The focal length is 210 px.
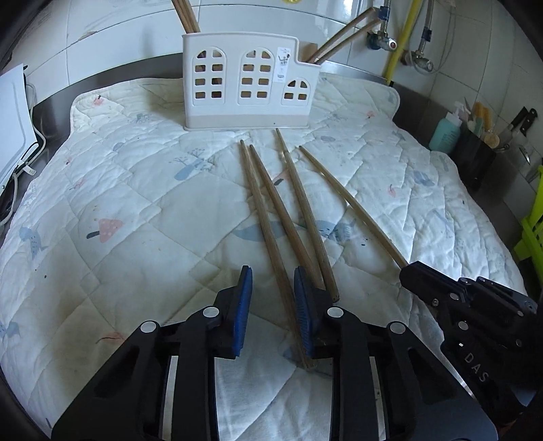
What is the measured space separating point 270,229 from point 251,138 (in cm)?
15.4

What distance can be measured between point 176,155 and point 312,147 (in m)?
0.17

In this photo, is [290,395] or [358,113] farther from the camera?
[358,113]

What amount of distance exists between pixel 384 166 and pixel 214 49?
275 mm

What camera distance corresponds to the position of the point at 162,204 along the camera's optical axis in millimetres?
162

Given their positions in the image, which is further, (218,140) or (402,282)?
(218,140)

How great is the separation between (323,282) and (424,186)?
0.756ft

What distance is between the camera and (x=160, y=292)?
112 mm

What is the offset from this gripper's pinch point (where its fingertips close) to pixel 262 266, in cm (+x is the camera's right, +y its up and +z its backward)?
(-0.7, 0.4, -0.6)

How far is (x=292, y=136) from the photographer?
10.88 inches

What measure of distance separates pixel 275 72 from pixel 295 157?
12.5 cm

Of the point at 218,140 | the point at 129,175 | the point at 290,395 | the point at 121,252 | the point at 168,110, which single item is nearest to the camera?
the point at 290,395

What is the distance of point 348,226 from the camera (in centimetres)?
17.1

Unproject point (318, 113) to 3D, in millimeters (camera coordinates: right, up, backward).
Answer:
(89, 212, -373)

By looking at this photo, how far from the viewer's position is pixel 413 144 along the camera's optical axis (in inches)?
14.05

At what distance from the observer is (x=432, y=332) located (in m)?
0.11

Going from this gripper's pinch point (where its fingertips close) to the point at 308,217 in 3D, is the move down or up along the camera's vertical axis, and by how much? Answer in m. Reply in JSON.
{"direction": "up", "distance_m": 0.036}

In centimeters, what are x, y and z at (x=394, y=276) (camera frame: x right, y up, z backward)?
(9.5, -4.5, -14.0)

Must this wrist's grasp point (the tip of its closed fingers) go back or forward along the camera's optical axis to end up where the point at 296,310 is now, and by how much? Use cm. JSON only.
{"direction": "back", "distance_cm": 1.9}

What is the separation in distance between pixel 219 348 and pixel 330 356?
42mm

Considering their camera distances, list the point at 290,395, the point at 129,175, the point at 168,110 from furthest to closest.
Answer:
the point at 168,110 → the point at 129,175 → the point at 290,395

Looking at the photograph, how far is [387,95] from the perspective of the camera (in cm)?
39.5

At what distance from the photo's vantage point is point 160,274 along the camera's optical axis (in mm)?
121

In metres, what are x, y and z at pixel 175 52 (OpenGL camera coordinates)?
(-0.195, 0.331, -0.280)

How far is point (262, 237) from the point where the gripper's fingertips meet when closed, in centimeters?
3.2

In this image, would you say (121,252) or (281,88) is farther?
(281,88)

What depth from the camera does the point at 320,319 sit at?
0.249 feet
